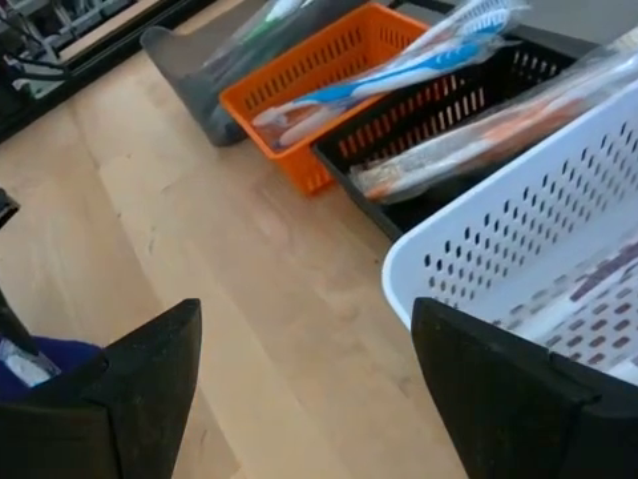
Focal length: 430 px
> So in this shot, is the white plastic basket seen at (499, 257) right or left of the orange basket seen at (351, 47)?
right
> On the screen, to get to the white plastic basket seen at (499, 257), which vertical direction does the orange basket seen at (351, 47) need to take?
down
> versus the white plastic basket seen at (499, 257), is the orange basket seen at (351, 47) farther or closer in camera depth?
farther
